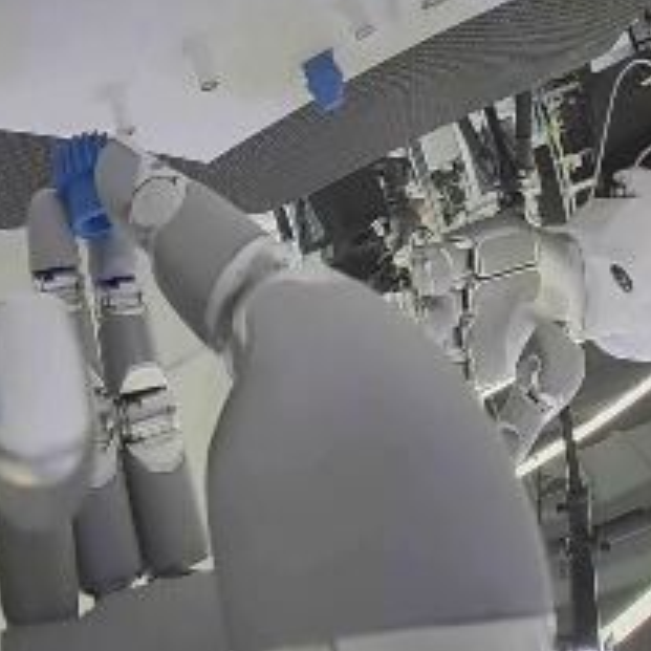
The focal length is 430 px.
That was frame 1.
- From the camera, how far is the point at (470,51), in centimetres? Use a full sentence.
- From the lens, the point at (470,51) is about 33.9 cm away.
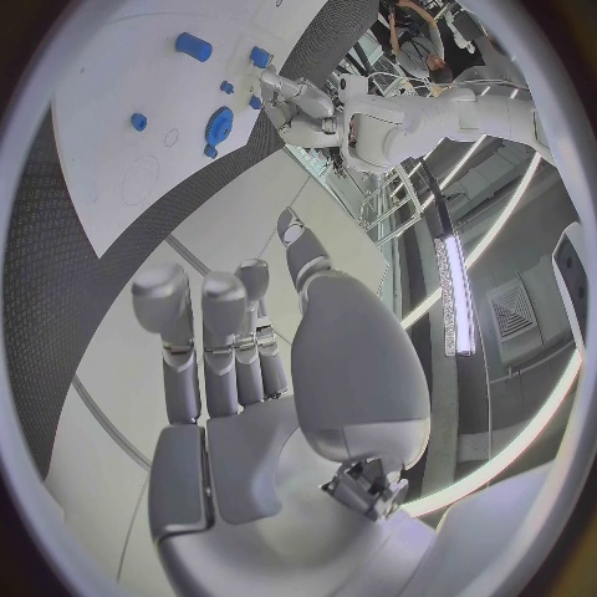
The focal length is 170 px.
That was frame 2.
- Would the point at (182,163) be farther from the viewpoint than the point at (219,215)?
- no
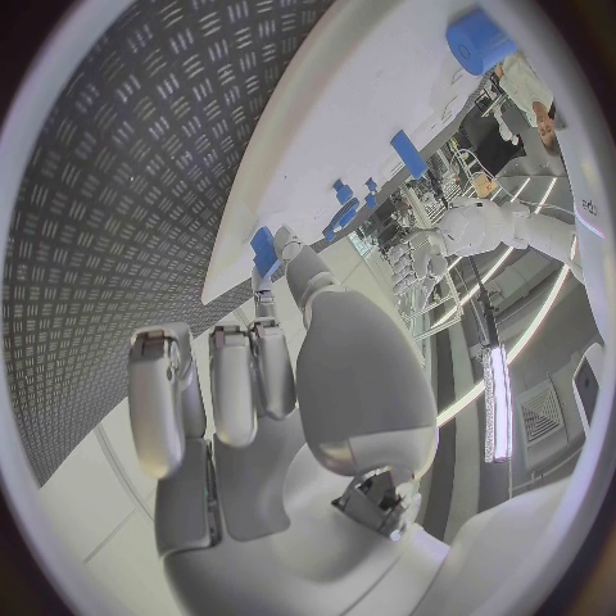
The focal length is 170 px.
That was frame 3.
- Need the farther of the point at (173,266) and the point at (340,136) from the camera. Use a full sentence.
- Of the point at (173,266) and the point at (340,136), the one with the larger depth is the point at (173,266).
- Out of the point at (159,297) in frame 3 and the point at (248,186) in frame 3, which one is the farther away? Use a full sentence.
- Of the point at (159,297) in frame 3 and the point at (248,186) in frame 3, the one farther from the camera is the point at (159,297) in frame 3.
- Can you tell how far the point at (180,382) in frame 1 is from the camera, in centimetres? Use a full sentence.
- The distance from the camera to the point at (180,382) in frame 1 is 101.9 cm.
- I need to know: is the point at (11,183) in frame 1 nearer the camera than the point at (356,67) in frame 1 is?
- yes
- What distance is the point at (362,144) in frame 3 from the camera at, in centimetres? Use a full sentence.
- The depth of the point at (362,144) in frame 3 is 8.7 cm.
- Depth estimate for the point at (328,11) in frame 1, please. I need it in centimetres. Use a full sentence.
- Relative to the camera, the point at (328,11) in frame 1 sits at a depth of 18.9 cm.
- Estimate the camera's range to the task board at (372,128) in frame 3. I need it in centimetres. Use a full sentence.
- Seen from the camera, the task board at (372,128) in frame 3 lies at a depth of 7.5 cm.
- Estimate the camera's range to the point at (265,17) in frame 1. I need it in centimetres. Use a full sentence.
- Measured from the camera, the point at (265,17) in frame 1 is 17.0 cm away.
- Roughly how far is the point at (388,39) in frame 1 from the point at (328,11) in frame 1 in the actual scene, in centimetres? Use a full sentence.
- The point at (328,11) in frame 1 lies at a distance from the point at (388,39) in frame 1 of about 7.4 cm.
